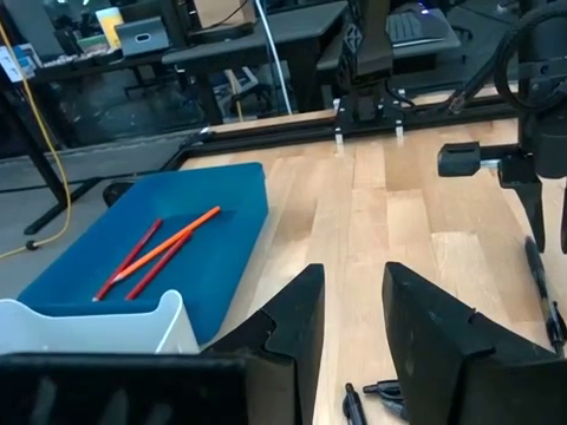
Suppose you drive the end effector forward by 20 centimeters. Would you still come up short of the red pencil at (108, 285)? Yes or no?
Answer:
Yes
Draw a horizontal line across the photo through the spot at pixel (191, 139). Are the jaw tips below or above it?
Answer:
Below
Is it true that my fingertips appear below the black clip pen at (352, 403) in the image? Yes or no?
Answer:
No
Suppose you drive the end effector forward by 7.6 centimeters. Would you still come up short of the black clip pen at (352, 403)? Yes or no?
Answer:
Yes
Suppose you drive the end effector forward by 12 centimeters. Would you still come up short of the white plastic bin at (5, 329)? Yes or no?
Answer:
Yes
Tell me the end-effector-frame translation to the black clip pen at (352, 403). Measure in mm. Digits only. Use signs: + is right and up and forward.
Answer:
15, -165, 116
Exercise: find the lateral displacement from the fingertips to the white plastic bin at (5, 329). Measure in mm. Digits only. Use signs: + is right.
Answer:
-281
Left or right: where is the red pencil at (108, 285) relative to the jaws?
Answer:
left
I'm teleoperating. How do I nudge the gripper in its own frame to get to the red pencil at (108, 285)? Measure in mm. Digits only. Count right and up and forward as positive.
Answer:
-255, -170, 290
